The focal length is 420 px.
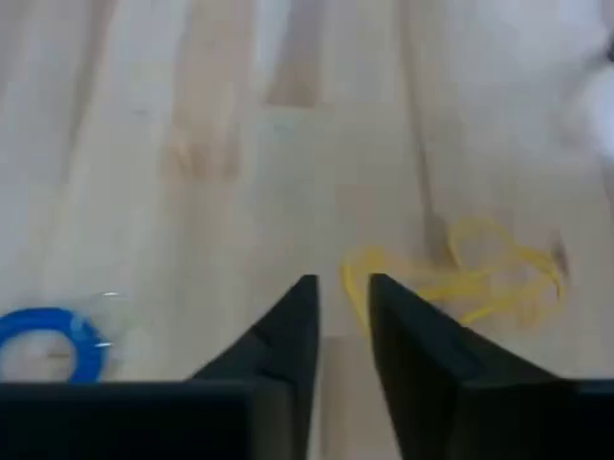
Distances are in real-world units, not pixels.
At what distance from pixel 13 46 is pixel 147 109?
9.2 centimetres

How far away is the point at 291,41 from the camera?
0.860ft

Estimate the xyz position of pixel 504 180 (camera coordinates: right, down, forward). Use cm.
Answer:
(11.3, -2.8, 23.6)

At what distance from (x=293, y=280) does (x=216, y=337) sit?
0.147ft

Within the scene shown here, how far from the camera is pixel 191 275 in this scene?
0.20 metres

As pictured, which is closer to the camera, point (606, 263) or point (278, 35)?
point (606, 263)

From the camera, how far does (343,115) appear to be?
0.24 m

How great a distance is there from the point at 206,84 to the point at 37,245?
0.12 m

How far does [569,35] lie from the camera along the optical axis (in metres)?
0.28

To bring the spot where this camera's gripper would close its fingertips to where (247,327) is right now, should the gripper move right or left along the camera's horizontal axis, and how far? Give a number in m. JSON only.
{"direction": "left", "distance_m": 0.040}

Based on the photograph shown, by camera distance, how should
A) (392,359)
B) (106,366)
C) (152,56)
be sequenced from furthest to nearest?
(152,56) > (106,366) > (392,359)

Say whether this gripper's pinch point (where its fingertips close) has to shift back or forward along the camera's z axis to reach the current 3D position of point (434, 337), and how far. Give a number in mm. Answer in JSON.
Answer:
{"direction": "back", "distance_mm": 38}

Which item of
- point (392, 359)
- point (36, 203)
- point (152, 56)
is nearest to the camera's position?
point (392, 359)

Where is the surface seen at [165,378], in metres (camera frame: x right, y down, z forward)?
(-0.063, 0.066, 0.186)

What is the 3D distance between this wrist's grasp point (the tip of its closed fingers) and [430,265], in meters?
0.12

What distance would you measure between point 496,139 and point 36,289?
0.26 metres

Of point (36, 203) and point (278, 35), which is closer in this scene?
point (36, 203)

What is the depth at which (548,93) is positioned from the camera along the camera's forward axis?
0.26 metres

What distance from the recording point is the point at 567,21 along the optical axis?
287 mm

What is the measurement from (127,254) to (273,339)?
0.16 metres

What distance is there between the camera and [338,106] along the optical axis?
0.25 m

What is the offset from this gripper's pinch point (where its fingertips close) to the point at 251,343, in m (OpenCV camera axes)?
(-0.021, 0.000, -0.040)

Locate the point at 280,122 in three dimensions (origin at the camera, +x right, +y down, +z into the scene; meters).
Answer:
(-0.015, -0.062, 0.239)

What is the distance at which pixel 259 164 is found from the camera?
0.23 m

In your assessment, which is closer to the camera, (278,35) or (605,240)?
(605,240)

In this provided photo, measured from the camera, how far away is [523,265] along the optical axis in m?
0.22

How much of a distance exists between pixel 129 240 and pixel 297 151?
99mm
